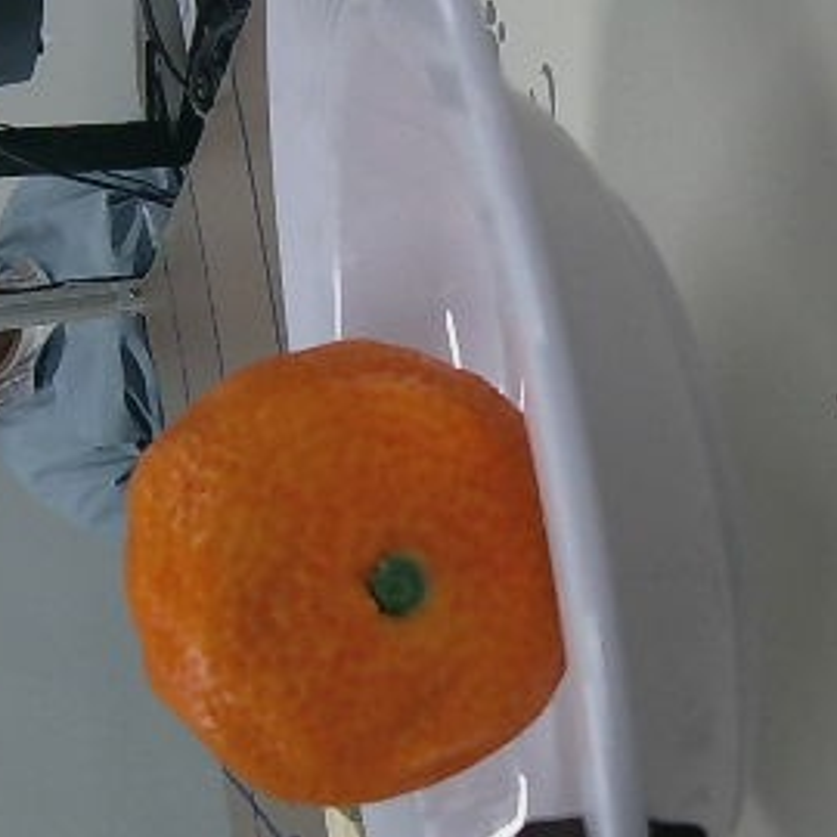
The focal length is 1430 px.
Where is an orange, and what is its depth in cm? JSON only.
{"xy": [336, 540], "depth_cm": 17.1}
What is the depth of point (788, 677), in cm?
26.3
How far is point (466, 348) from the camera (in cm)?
25.1
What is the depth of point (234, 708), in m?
0.17
